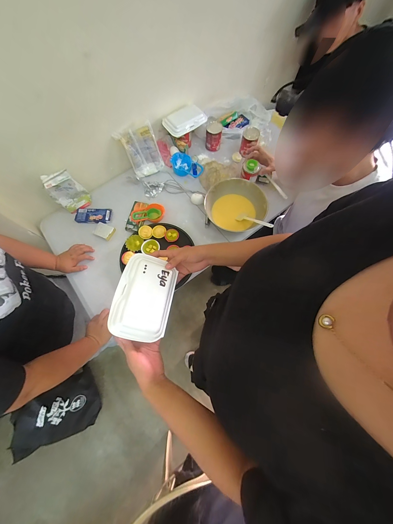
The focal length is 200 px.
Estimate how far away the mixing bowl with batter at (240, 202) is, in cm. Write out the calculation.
Edges: (204, 205), (268, 205)
Real size ≈ 25.6 cm
Size in pixels = 268 − 204 = 64 px
Depth = focal length × real size / size in pixels = 200 × 25.6 / 64 = 80.0 cm
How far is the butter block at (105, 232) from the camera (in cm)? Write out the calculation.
Edges: (95, 227), (113, 235)
Real size ≈ 7.8 cm
Size in pixels = √((113 − 95)² + (235 − 227)²) = 20 px
Depth = focal length × real size / size in pixels = 200 × 7.8 / 20 = 78.0 cm
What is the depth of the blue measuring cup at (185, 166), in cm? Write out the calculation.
Edges: (172, 166), (202, 166)
Real size ≈ 13.8 cm
Size in pixels = 202 − 172 = 30 px
Depth = focal length × real size / size in pixels = 200 × 13.8 / 30 = 92.0 cm
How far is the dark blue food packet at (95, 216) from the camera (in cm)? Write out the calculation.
Edges: (75, 215), (111, 216)
Real size ≈ 15.1 cm
Size in pixels = √((111 − 75)² + (216 − 215)²) = 36 px
Depth = focal length × real size / size in pixels = 200 × 15.1 / 36 = 83.9 cm
